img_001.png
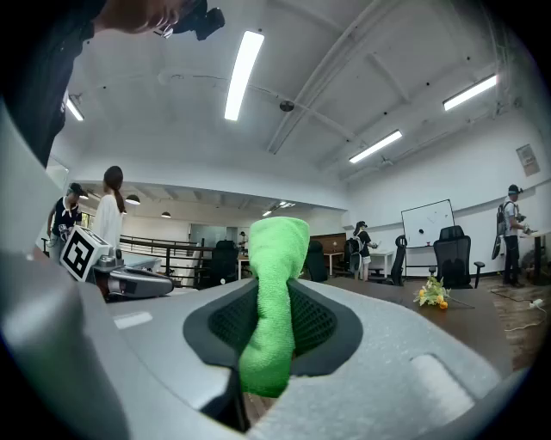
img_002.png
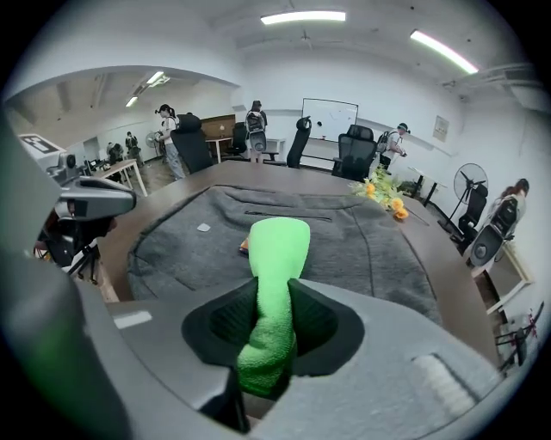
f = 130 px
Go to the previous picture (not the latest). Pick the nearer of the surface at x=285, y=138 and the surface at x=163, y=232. The surface at x=285, y=138.
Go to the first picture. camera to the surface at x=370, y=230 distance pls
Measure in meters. 3.32 m.
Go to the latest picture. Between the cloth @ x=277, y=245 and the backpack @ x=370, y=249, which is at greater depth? The backpack.
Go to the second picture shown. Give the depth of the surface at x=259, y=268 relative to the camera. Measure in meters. 0.11 m.
